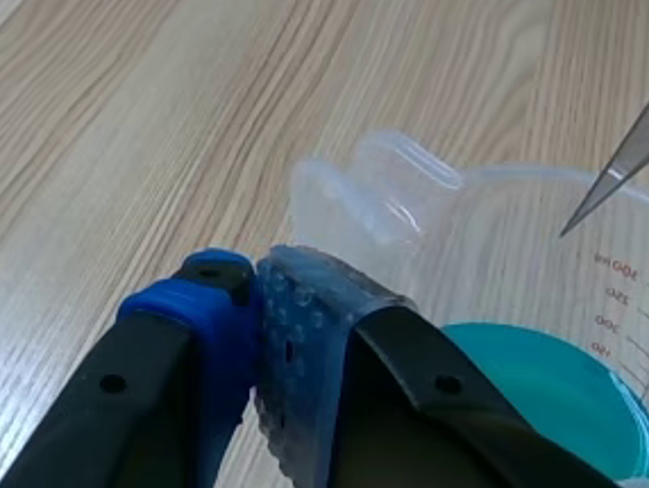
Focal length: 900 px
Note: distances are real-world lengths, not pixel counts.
direct distance the spot at pixel (445, 300)–the spot at pixel (423, 384):
185 mm
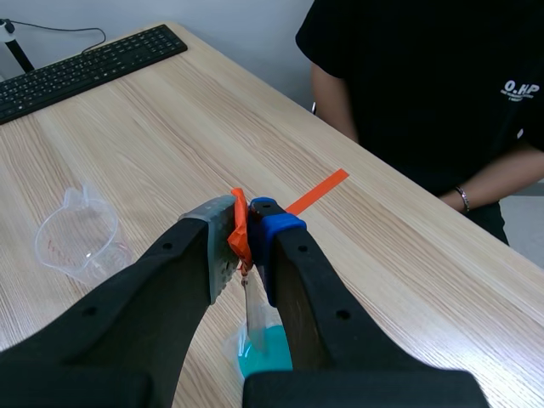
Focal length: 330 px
direct distance the spot at pixel (66, 138)–the spot at pixel (251, 352):
516 mm
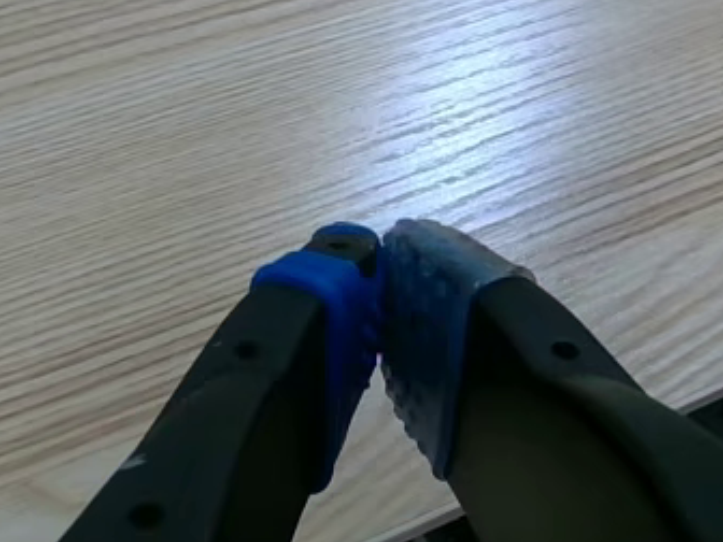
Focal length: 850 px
direct distance the spot at pixel (362, 63)–the spot at pixel (18, 130):
83 mm
